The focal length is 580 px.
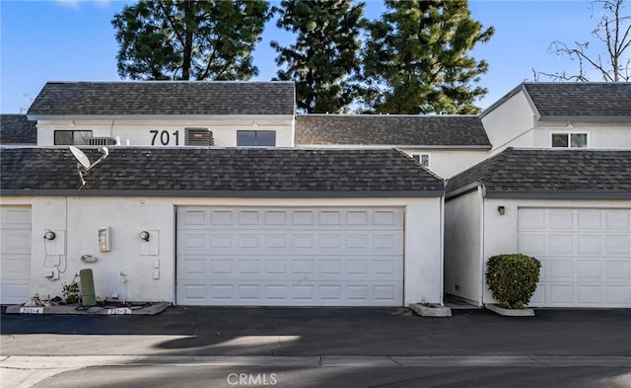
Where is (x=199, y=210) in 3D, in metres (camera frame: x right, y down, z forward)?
(-2.73, 0.39, 13.55)

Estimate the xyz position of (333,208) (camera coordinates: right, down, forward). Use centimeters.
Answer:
(43, 35, 1351)

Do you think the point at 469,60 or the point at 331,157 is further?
the point at 469,60

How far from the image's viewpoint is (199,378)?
7562mm

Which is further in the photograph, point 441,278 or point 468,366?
point 441,278

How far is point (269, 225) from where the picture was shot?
13547 mm

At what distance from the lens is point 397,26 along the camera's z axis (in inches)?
1347

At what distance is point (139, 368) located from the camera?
7.99 m

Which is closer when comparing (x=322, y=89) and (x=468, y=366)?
(x=468, y=366)

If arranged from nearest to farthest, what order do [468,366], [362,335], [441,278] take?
[468,366] < [362,335] < [441,278]

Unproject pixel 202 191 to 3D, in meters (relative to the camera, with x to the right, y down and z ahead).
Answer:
(-2.58, -0.07, 13.16)

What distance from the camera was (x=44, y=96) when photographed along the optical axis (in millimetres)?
20750

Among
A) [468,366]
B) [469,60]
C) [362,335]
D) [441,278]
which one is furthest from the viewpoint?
[469,60]

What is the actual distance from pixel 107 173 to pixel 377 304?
7.04 m

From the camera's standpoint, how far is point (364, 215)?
13.5m

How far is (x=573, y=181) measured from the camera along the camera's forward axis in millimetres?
13609

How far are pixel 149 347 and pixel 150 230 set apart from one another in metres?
4.50

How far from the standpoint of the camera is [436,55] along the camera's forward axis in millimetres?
33875

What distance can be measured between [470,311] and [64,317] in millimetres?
8645

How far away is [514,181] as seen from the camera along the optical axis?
13.5 meters

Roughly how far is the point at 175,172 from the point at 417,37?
23.8m

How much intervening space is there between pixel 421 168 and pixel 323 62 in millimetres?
23587

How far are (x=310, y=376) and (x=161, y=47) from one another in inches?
1118
